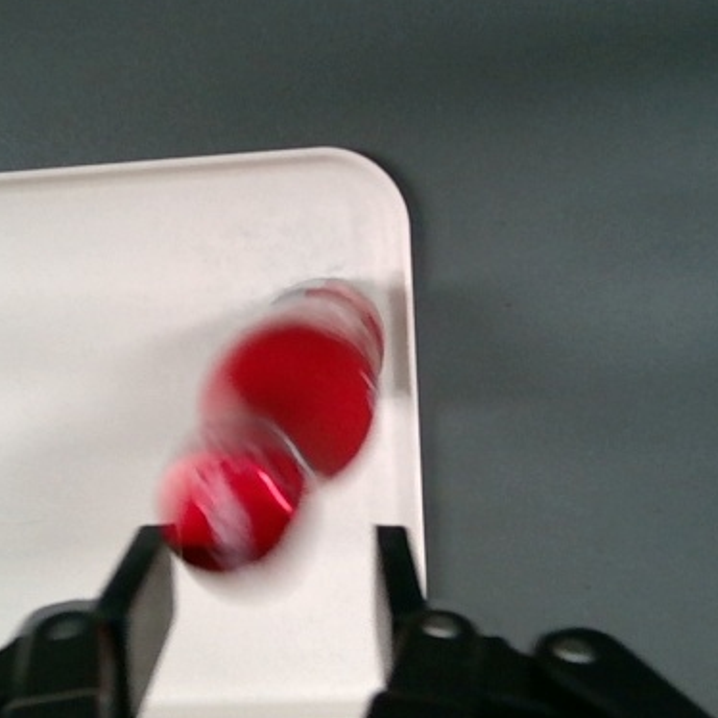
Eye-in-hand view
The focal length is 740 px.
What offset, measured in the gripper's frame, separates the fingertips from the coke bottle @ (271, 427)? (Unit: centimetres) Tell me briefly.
I'd say 0.1 centimeters to the right, 2.1 centimeters up and 3.0 centimeters forward.
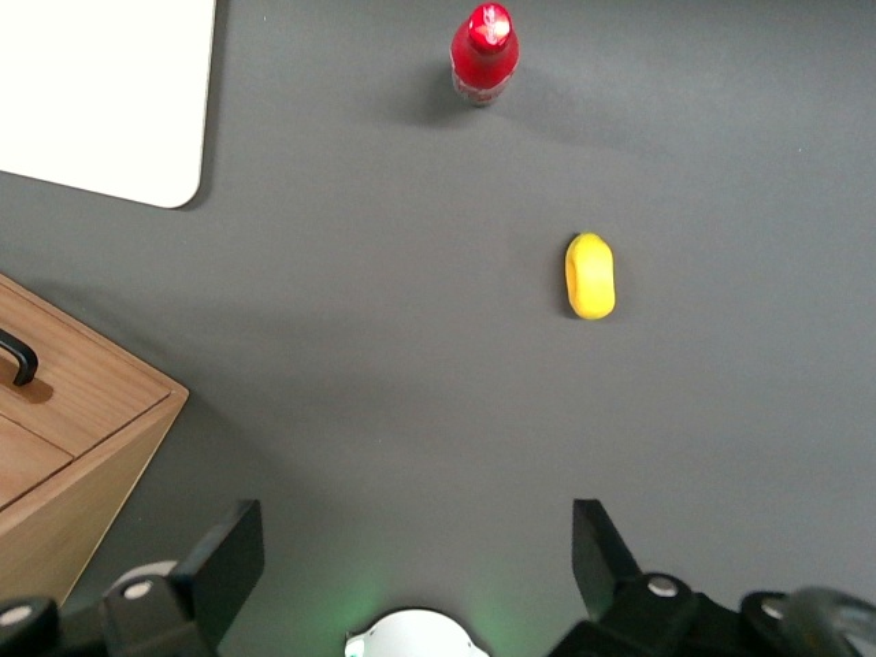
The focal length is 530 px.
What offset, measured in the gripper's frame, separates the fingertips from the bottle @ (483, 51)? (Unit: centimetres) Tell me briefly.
I'd say 3.4 centimeters to the right, 20.6 centimeters up and 20.7 centimeters forward.
